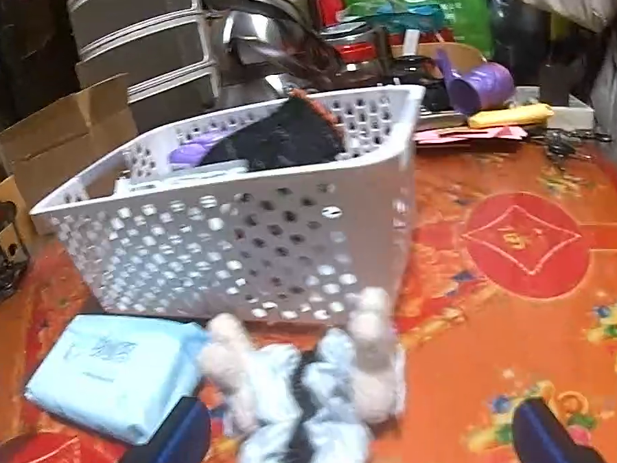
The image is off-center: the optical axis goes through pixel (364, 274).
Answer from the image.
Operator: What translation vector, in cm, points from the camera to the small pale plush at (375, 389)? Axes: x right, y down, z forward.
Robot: (0.7, 4.8, 19.4)
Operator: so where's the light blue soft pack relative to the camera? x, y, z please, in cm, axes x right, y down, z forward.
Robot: (-15.7, 5.7, 23.0)
